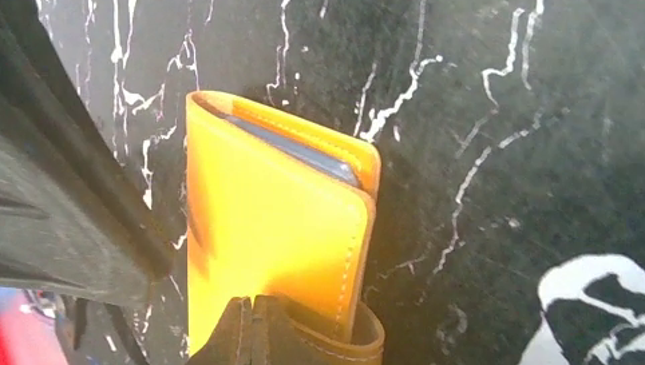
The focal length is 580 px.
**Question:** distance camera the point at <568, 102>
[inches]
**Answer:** About 4.0 inches.

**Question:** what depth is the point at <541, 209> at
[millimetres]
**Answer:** Estimated at 109 millimetres.

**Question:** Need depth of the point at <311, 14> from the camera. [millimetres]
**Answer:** The depth is 148 millimetres.

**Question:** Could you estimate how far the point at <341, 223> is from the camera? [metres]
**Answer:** 0.130 metres or so.

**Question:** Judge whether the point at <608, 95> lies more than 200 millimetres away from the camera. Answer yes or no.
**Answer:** no

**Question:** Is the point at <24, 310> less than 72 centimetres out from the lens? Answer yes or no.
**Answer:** yes

